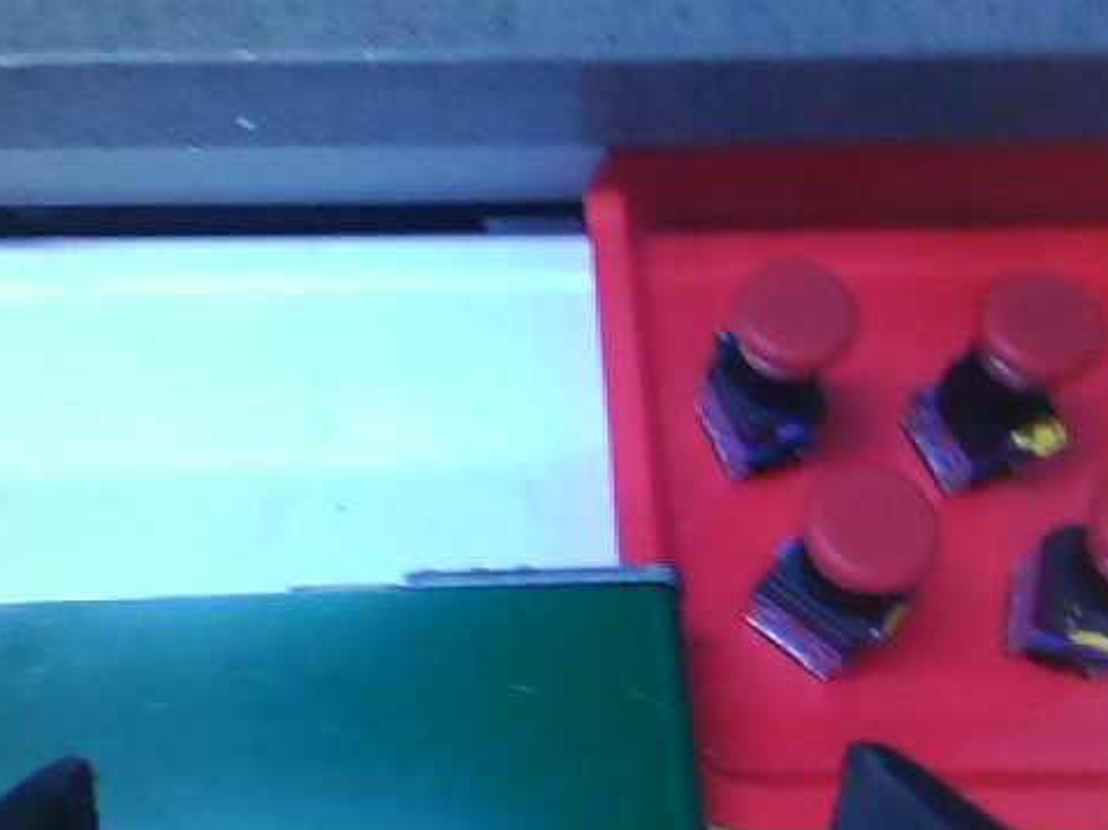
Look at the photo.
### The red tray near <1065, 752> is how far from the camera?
about 36.4 centimeters

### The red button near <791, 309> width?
about 3.5 centimeters

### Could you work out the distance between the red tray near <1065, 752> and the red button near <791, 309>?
about 16.6 centimeters

